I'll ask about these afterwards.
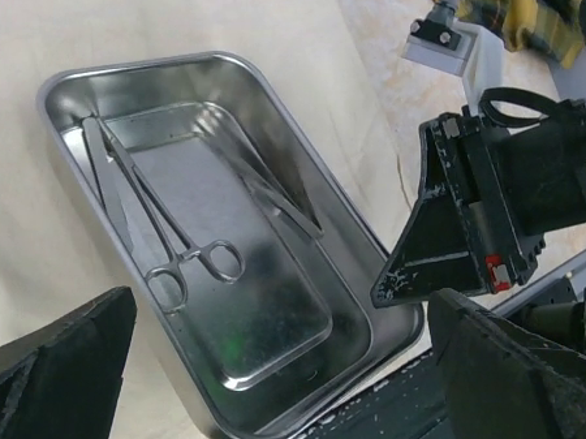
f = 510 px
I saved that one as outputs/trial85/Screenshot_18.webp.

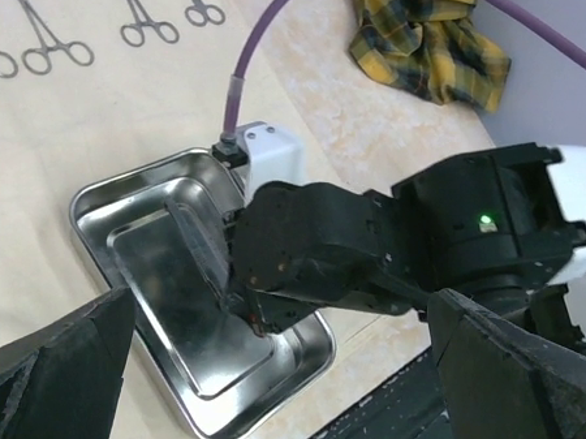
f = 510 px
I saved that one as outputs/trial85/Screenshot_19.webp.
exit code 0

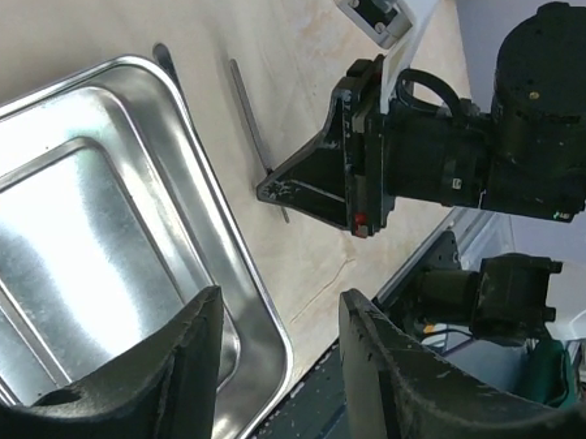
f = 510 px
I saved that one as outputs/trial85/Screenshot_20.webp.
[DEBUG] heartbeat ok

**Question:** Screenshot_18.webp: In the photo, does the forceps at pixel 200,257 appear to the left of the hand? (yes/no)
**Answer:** yes

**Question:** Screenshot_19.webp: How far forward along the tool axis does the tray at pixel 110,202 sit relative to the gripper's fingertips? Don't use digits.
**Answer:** twenty-four centimetres

